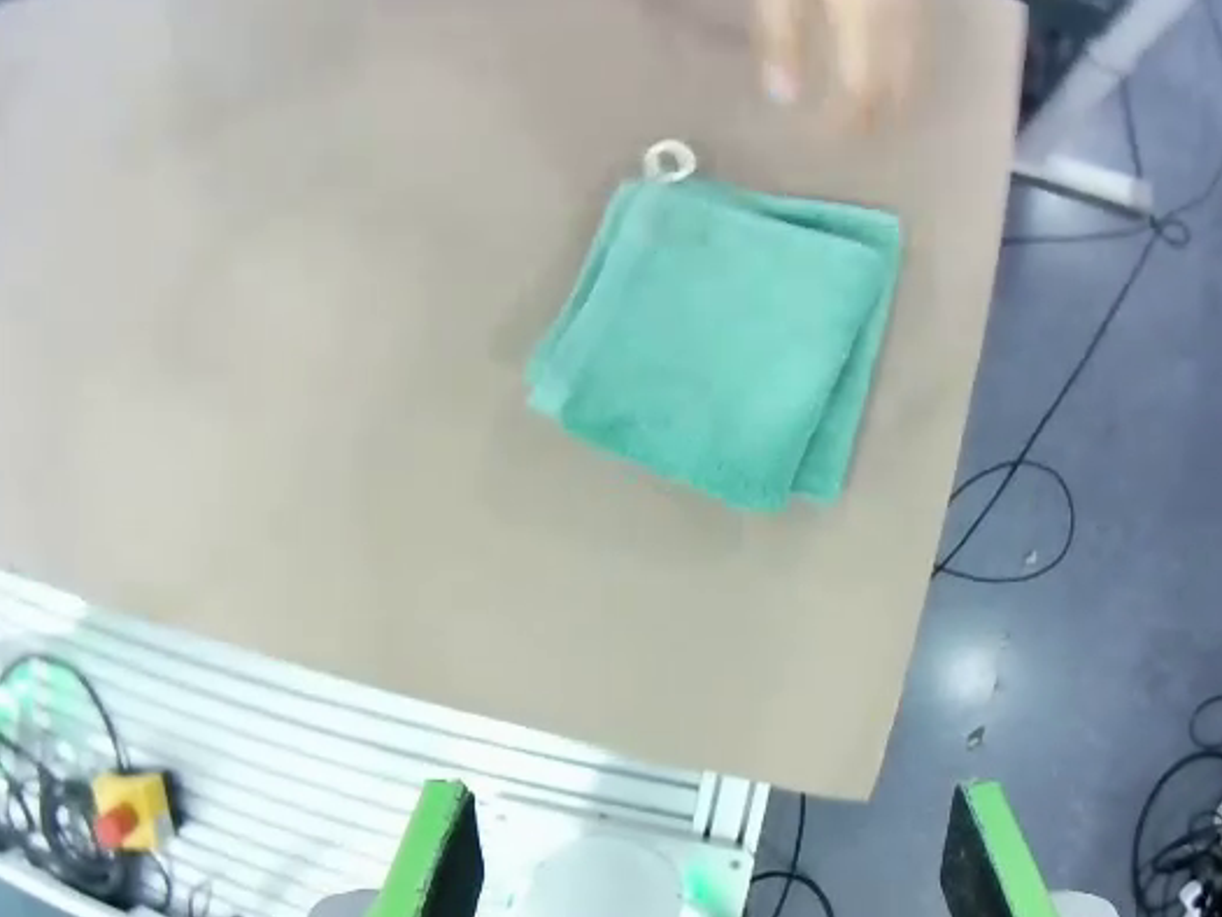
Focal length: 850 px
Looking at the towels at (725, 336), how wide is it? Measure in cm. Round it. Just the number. 19
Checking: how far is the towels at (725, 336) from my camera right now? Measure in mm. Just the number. 504
